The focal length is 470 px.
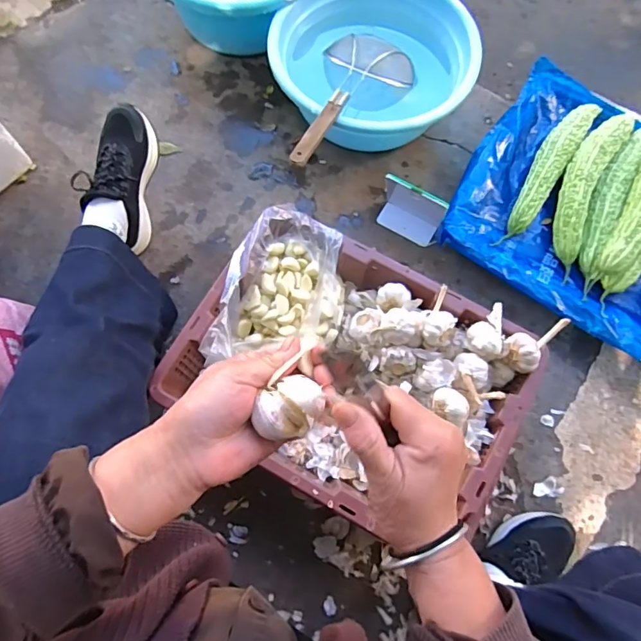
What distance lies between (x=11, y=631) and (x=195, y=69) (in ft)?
3.374

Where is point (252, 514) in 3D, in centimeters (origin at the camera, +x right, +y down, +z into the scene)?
(-10.7, 30.3, 74.1)

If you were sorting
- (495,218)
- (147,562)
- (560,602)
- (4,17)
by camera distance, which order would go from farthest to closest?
(4,17) → (495,218) → (147,562) → (560,602)

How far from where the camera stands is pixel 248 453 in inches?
12.31

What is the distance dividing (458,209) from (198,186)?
1.607ft

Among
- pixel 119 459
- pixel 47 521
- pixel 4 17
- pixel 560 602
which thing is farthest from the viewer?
pixel 4 17

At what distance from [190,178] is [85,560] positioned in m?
0.784

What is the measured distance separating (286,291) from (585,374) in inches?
21.43

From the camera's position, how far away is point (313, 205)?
0.910 m

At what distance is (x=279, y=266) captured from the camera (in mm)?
730

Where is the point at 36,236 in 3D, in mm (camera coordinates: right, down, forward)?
(-524, -156, 877)

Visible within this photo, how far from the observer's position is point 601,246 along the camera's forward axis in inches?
32.26

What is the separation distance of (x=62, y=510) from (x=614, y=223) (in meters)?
0.902

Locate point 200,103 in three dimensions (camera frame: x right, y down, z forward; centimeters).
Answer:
(-24.5, -44.4, 97.2)

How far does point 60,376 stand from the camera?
0.481 meters

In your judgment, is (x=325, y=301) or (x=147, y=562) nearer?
(x=147, y=562)

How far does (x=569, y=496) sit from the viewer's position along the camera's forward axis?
76.6 centimetres

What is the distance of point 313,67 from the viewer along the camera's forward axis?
929 millimetres

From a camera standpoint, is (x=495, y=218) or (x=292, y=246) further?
(x=495, y=218)

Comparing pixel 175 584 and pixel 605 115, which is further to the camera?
pixel 605 115

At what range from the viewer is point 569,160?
0.878m

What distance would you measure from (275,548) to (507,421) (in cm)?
39.3

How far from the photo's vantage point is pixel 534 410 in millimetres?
804
